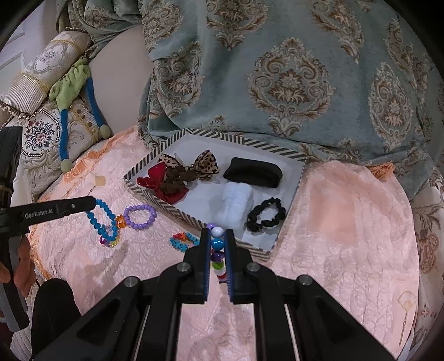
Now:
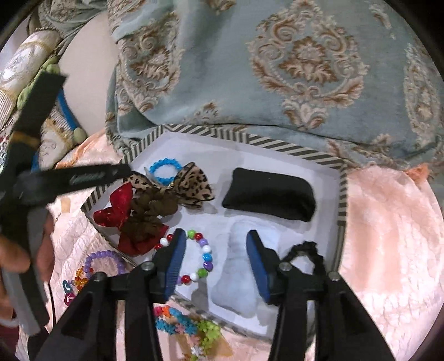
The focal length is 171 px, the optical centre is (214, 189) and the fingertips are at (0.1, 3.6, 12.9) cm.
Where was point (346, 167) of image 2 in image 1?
[306, 158]
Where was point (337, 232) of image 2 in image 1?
[294, 193]
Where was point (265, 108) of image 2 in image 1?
[257, 121]
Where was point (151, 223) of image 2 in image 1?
[178, 183]
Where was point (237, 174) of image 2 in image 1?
[234, 161]
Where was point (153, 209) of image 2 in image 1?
[180, 176]
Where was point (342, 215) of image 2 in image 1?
[298, 184]
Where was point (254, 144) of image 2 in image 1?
[247, 144]
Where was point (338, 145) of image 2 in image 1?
[308, 146]
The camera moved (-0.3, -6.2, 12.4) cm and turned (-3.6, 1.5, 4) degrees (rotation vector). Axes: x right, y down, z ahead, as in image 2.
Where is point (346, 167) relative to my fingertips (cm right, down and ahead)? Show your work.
In image 1: (306, 158)
Lens distortion: too large to triangulate
Estimated depth: about 17.1 cm
Right of the camera: about 17.1 cm
Down from the camera: about -3.0 cm
From the fingertips = (right, down, depth) - fingertips = (17.1, -3.0, 17.1) - (0.1, 3.6, 12.9) = (17.0, -6.6, 4.2) cm
Between the fingers? no
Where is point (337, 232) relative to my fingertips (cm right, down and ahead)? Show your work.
In image 1: (294, 193)
Lens distortion: too large to triangulate
Estimated depth: about 13.8 cm
Right of the camera: about 12.6 cm
Down from the camera: about 4.3 cm
From the fingertips = (right, down, depth) - fingertips = (12.6, 4.3, 13.8) - (0.1, 3.6, 12.9) = (12.5, 0.7, 0.9) cm
Between the fingers? no
